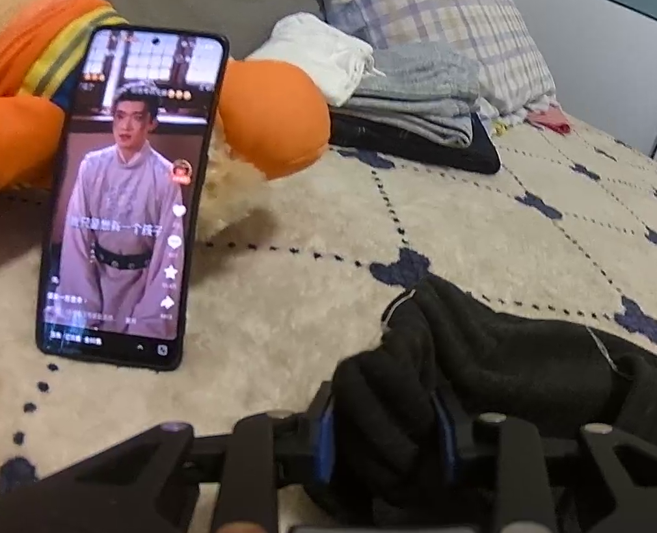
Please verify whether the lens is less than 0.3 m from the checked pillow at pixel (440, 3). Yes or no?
no
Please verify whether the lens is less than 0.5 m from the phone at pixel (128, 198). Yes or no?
yes
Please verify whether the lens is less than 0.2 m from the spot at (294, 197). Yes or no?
no
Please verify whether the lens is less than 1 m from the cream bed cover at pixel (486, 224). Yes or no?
yes
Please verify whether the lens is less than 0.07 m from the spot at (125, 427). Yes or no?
no
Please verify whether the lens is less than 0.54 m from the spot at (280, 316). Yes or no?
yes
